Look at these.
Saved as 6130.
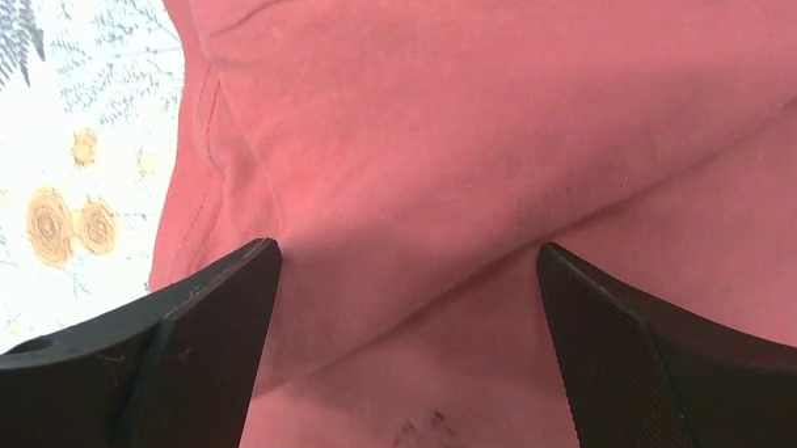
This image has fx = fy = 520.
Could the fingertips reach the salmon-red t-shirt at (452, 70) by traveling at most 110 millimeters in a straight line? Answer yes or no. yes
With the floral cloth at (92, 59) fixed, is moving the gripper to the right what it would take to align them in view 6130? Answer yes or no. no
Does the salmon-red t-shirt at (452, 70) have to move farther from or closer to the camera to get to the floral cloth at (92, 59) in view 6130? farther
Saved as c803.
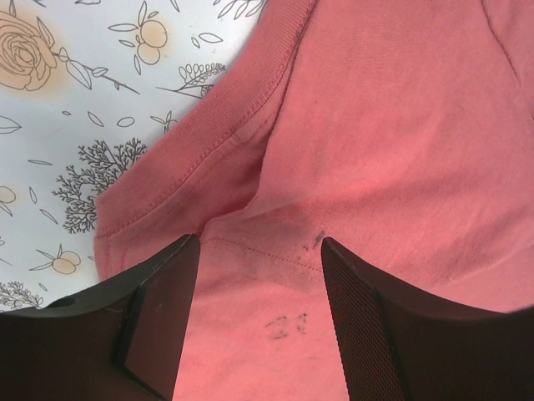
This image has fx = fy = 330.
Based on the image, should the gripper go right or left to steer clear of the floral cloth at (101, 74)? right
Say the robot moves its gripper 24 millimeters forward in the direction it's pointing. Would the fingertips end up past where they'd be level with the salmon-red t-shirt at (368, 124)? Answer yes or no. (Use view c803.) no
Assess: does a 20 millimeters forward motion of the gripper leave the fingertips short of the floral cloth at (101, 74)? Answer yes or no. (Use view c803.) yes
